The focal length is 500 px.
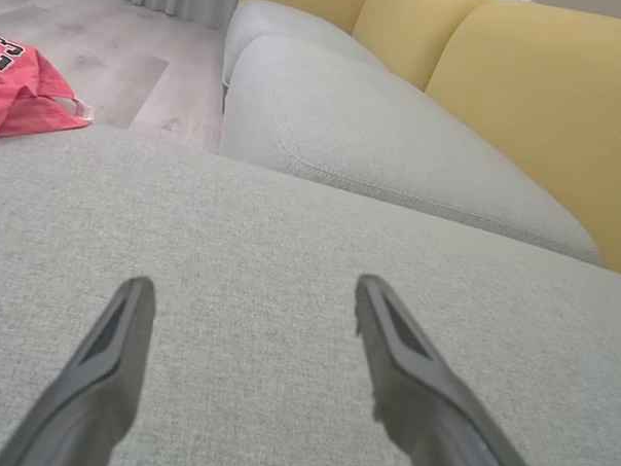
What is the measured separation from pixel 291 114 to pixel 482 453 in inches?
30.15

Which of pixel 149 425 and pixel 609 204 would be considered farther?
pixel 609 204

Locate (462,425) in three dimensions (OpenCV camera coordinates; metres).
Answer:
(0.021, 0.027, 0.072)

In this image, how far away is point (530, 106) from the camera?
3.850 feet

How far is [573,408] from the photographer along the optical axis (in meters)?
0.29

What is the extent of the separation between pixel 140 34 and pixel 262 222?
2575 mm

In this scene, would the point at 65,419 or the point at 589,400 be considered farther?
the point at 589,400

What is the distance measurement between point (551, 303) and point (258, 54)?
1.11 metres

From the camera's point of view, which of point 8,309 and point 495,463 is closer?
point 495,463

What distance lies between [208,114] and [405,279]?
1.57 m

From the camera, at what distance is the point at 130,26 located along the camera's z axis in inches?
104.19

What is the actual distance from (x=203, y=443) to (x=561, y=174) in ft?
3.26

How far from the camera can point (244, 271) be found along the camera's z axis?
0.29m

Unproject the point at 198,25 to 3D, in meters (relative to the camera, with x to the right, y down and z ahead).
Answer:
(-0.779, -1.452, 3.476)

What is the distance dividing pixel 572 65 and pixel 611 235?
1.368 feet

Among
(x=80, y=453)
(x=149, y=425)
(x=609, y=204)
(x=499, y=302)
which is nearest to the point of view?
(x=80, y=453)

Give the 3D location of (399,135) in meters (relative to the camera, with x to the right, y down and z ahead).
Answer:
(0.140, -0.157, 0.835)

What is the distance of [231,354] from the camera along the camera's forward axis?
0.23 m

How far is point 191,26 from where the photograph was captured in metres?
3.29

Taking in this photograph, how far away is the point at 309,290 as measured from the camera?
0.30 m

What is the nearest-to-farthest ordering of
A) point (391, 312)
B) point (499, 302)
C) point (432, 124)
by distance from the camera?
point (391, 312) < point (499, 302) < point (432, 124)

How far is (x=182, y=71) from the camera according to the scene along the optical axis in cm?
221.2

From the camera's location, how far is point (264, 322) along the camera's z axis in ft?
0.84
